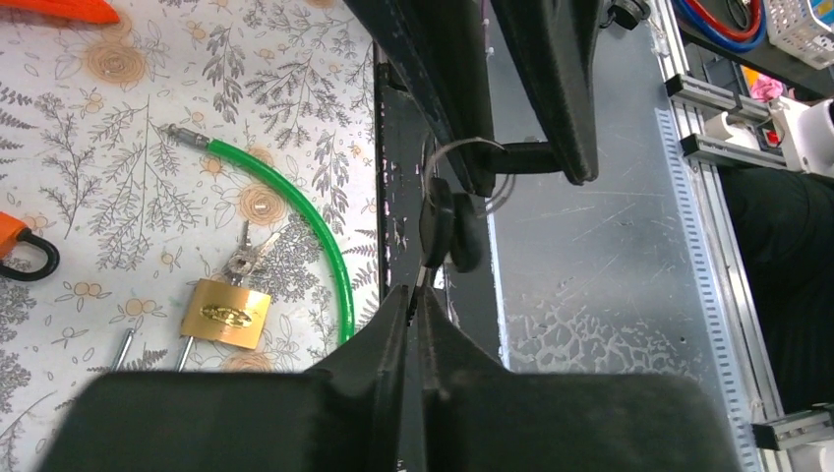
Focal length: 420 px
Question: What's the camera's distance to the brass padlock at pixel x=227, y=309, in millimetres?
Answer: 329

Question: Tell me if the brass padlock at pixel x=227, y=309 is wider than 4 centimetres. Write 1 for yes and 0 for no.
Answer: 1

